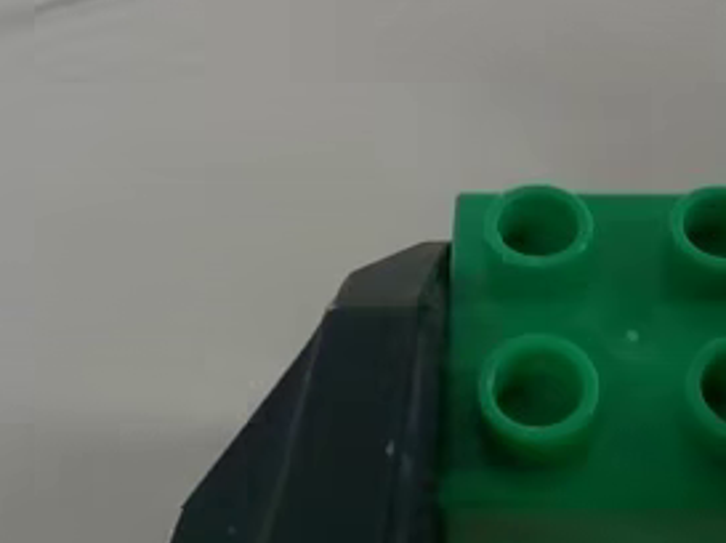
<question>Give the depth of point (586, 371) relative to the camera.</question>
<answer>About 7.8cm</answer>
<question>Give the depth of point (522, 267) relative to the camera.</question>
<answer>About 8.7cm</answer>
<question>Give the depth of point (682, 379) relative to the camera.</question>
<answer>About 8.1cm</answer>
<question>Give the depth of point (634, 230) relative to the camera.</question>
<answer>About 9.0cm</answer>
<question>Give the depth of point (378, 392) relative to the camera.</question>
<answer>About 7.0cm</answer>
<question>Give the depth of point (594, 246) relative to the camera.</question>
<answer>About 8.9cm</answer>
